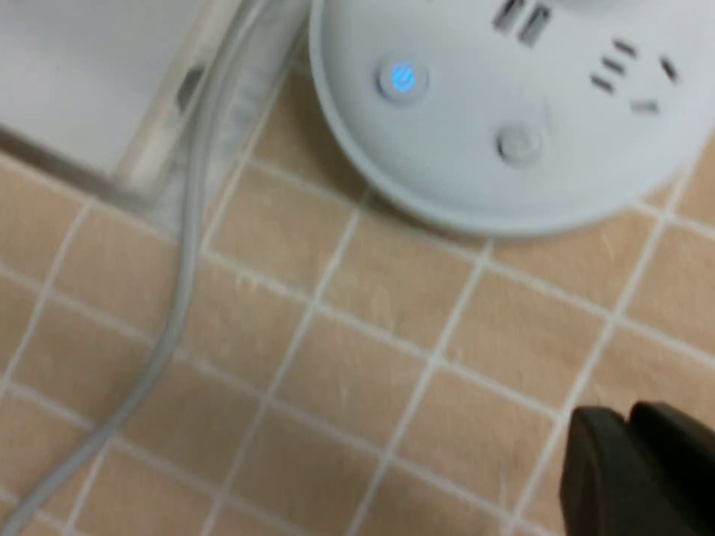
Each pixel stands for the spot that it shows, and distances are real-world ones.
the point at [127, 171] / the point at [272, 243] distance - 2.2 inches
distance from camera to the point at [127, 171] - 8.9 inches
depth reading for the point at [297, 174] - 9.8 inches
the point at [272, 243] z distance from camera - 9.8 inches
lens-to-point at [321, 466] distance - 9.5 inches
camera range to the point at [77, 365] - 10.1 inches
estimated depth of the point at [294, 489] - 9.5 inches
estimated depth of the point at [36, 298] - 10.3 inches
